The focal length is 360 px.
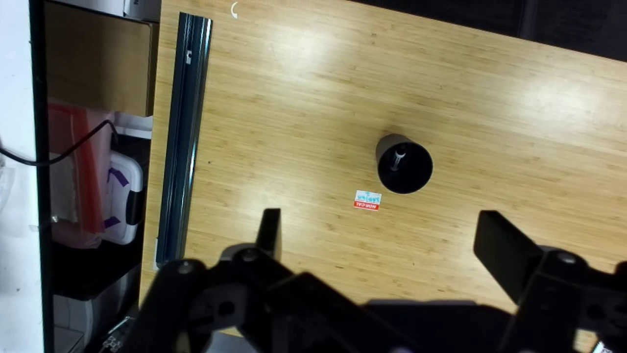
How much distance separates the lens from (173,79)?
2.234 ft

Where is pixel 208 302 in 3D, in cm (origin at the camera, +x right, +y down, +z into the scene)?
(-3.1, 3.7, 10.8)

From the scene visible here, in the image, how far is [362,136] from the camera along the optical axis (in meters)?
0.702

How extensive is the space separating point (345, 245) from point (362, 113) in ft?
0.940

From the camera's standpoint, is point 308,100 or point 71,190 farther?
point 71,190

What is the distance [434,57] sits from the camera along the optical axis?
2.122ft

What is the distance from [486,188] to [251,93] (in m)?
0.501

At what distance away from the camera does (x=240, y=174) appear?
0.745m

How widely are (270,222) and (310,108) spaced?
1.882ft

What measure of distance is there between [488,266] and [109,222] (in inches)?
45.62

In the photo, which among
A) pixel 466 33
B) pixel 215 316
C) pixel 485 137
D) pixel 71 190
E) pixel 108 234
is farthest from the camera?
pixel 108 234

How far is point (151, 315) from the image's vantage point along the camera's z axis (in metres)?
0.088

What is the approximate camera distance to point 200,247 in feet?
2.640

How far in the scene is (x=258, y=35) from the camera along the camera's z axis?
656 millimetres

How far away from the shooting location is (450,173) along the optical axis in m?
0.713

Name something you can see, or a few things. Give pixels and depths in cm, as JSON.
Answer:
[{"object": "small red-white sticker", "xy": [367, 200], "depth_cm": 74.5}, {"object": "marker", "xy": [399, 158], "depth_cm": 64.7}]

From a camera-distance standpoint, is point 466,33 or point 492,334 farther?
point 466,33

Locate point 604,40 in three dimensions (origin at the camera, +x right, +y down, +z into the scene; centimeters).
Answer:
(114.5, -54.1, 141.3)
